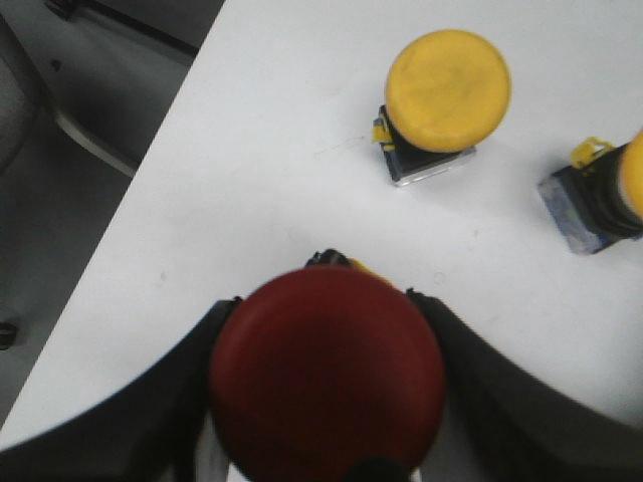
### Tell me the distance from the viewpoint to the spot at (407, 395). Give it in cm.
about 8.5 centimeters

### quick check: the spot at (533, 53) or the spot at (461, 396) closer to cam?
the spot at (461, 396)

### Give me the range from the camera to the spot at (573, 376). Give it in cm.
about 20.6 centimeters

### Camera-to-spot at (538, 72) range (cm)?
about 22.6 centimeters

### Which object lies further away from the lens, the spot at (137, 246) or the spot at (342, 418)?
the spot at (137, 246)

